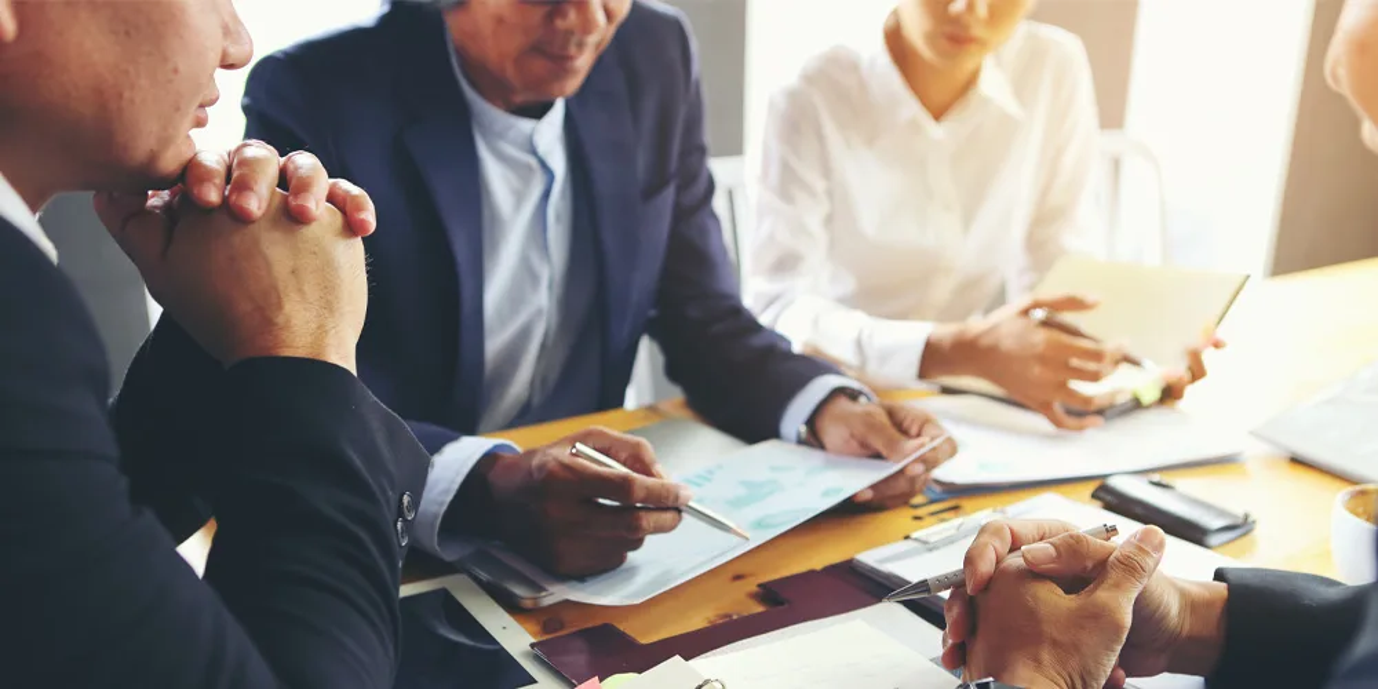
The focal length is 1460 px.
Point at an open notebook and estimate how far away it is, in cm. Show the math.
Position in the image: (1134, 320)
Opposite edges: (933, 381), (1247, 279)
Size in pixels = √((1247 - 933)² + (381 - 279)²) = 330 px
Actual size ≈ 26.9 cm
Distance = focal length × actual size / size in pixels = 1460 × 26.9 / 330 = 119.0 cm
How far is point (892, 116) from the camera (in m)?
1.48
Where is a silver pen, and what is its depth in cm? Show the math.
Position in the image: (959, 573)
Opposite edges: (885, 601), (1116, 527)
Size in pixels = √((1116 - 885)² + (601 - 527)²) = 243 px
Actual size ≈ 13.2 cm
Distance = focal length × actual size / size in pixels = 1460 × 13.2 / 243 = 79.3 cm
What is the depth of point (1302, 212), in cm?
144.4
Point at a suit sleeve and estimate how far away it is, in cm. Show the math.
Position in the image: (714, 305)
Opposite edges: (681, 32), (750, 440)
Size in pixels = √((750 - 681)² + (440 - 32)²) = 414 px
Actual size ≈ 34.3 cm
Distance = focal length × actual size / size in pixels = 1460 × 34.3 / 414 = 121.0 cm
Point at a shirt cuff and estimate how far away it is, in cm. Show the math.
Position in the image: (445, 494)
Opposite edges: (429, 551), (473, 437)
Size in pixels = √((473 - 429)² + (551 - 437)²) = 122 px
Actual size ≈ 7.7 cm
Distance = focal length × actual size / size in pixels = 1460 × 7.7 / 122 = 92.1 cm
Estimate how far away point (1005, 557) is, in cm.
79.1
